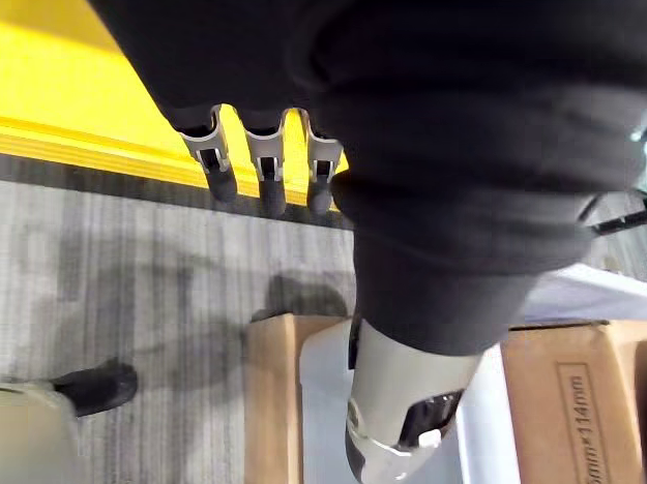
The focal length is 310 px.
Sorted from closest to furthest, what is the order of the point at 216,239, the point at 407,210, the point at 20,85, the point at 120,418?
the point at 407,210, the point at 20,85, the point at 120,418, the point at 216,239

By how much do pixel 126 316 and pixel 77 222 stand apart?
0.583 ft

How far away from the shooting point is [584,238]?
0.203ft

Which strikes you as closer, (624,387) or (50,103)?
(624,387)

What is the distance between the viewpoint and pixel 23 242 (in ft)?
1.641

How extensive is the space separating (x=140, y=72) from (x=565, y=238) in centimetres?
10.8

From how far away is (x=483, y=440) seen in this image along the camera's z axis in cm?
21.0

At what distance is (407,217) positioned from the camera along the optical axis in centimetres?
6.4

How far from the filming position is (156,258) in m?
0.583

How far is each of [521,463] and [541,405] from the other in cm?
4.1

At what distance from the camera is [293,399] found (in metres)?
0.487

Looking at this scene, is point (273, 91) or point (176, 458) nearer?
point (273, 91)

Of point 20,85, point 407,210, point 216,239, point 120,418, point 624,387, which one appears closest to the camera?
point 407,210

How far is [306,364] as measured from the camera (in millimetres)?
473

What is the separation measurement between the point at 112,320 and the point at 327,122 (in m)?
0.598

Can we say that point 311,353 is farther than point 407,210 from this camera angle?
Yes

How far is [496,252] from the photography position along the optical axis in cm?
6.0

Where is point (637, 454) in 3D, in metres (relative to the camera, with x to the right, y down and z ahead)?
(0.171, 0.116, 0.158)

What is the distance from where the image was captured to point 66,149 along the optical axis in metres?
0.399

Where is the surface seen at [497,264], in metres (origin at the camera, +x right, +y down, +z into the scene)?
(0.035, 0.004, 0.061)

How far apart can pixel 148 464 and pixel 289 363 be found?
0.893 feet

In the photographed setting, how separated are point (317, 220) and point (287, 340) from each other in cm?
33.0

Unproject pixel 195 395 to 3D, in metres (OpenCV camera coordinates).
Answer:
(-0.226, 0.271, 0.553)
